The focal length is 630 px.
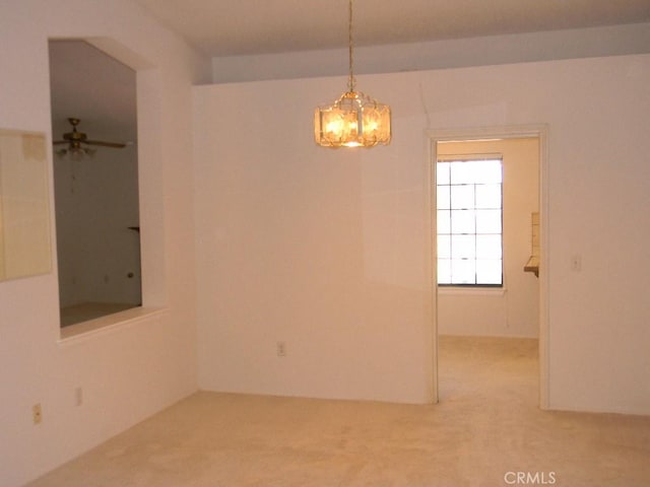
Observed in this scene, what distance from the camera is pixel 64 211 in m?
9.05

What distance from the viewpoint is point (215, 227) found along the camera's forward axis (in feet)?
17.5

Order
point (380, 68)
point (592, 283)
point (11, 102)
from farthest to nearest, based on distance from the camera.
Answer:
point (380, 68)
point (592, 283)
point (11, 102)

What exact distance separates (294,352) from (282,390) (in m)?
0.33

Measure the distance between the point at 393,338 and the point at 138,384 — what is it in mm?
1944

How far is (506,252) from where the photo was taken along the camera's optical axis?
723cm

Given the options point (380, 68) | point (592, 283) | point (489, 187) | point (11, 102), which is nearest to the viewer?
point (11, 102)

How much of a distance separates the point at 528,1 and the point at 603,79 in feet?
2.57

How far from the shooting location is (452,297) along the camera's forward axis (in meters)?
7.36

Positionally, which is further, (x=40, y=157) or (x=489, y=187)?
(x=489, y=187)

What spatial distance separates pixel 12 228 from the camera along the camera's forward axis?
3381 millimetres

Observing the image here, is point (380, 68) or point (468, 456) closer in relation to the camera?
point (468, 456)

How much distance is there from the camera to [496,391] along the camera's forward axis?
5152mm

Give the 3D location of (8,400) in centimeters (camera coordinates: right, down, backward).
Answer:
(-166, 82, -331)

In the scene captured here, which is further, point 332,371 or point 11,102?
point 332,371

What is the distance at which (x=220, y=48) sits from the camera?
546 cm

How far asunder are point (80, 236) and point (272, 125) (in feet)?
17.1

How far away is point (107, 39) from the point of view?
164 inches

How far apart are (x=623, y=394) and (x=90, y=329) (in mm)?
3720

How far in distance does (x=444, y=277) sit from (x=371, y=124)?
4.78 m

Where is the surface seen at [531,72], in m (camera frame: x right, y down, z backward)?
(1.52, -1.26, -4.64)

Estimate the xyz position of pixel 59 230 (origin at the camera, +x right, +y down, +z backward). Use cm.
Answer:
(-380, -18, -905)

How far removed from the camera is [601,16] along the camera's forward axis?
474 cm
